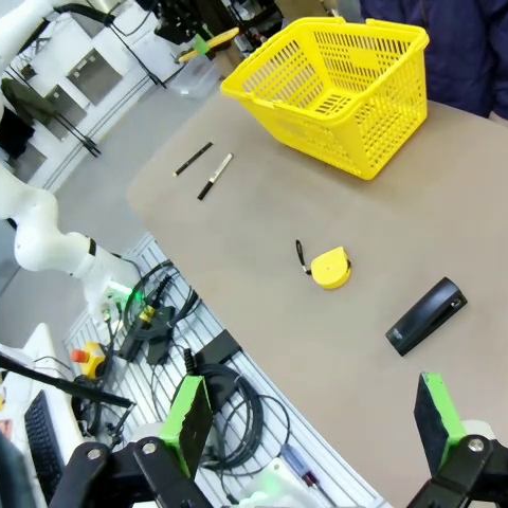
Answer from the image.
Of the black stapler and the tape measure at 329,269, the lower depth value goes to the black stapler.
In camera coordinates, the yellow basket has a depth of 828 mm.
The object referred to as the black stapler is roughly 112 mm long.
